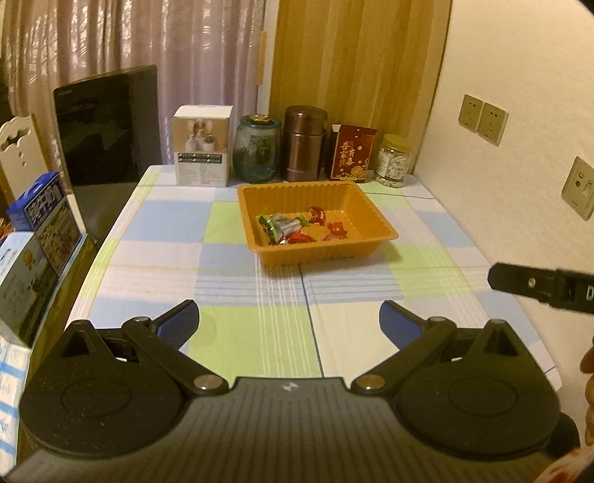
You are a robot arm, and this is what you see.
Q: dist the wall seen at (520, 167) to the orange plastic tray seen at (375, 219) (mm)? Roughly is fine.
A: Approx. 375 millimeters.
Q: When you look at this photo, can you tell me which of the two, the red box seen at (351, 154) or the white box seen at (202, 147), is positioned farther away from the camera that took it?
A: The red box.
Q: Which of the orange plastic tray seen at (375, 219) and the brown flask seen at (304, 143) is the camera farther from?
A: The brown flask.
